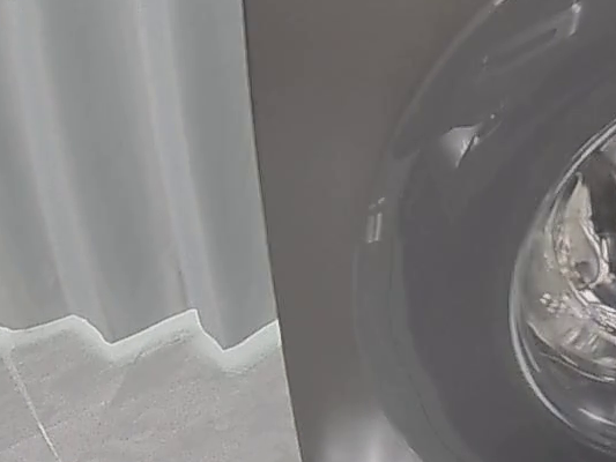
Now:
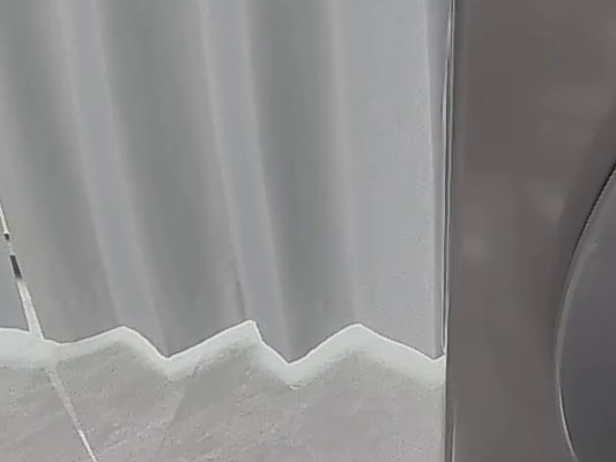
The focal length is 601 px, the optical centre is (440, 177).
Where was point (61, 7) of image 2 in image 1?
[6, 9]
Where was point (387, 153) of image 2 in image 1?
hidden
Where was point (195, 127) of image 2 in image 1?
[131, 122]
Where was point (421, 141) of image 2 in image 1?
hidden
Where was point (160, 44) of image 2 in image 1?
[95, 43]
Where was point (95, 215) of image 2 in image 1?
[42, 206]
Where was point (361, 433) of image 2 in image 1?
[286, 419]
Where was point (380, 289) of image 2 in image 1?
hidden
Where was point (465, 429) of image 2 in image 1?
[306, 404]
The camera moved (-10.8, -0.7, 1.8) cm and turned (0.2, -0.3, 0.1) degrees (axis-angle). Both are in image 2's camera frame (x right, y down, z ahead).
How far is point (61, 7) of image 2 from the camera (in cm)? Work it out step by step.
In image 1: (6, 9)
Lens distortion: too large to triangulate
Estimated depth ≈ 74.0 cm
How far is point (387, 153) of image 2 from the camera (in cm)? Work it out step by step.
In image 1: hidden, so can't triangulate
Estimated depth ≈ 81.1 cm
